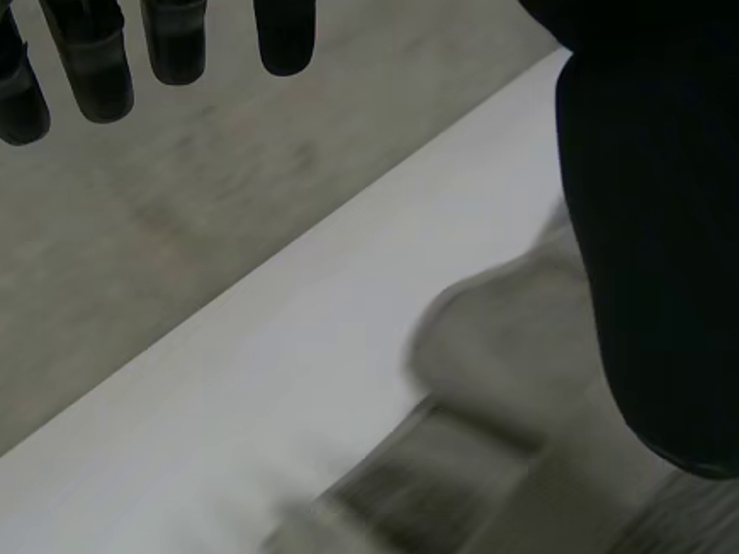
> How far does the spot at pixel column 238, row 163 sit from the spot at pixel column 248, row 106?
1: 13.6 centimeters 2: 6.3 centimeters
2
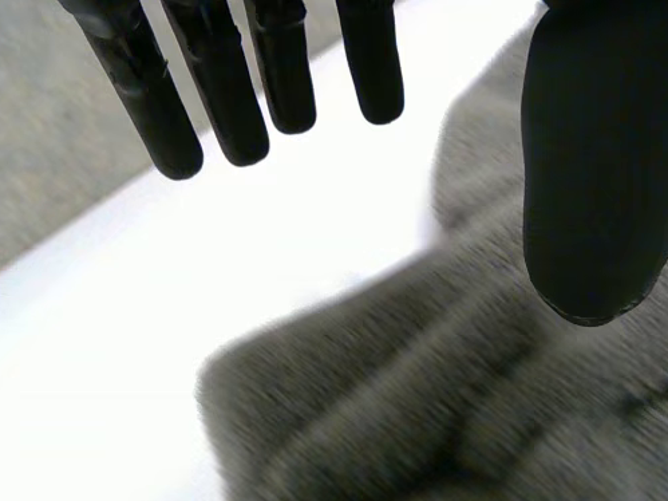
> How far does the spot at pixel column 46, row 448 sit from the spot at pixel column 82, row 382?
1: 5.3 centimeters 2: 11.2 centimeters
1
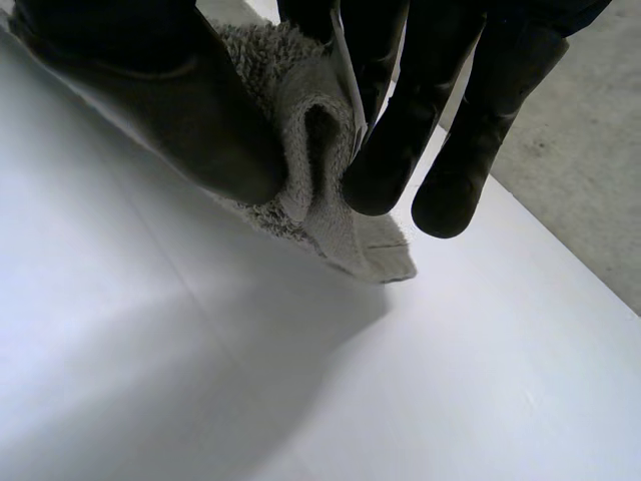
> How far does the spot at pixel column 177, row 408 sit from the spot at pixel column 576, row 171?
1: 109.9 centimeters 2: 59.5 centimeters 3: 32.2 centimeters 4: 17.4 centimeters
2
